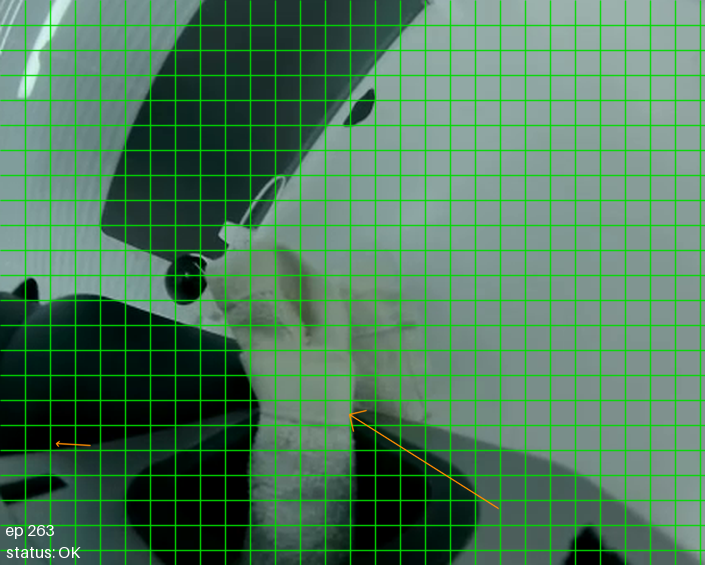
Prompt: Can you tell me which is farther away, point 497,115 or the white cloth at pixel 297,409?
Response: point 497,115

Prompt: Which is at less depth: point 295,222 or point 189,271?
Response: point 189,271

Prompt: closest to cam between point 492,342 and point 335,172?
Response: point 492,342

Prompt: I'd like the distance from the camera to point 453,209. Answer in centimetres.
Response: about 14.3 cm

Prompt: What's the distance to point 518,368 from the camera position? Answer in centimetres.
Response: about 9.2 cm

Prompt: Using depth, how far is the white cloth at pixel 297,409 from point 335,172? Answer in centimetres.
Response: about 25.3 cm

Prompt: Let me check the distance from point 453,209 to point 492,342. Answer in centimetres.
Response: about 7.8 cm

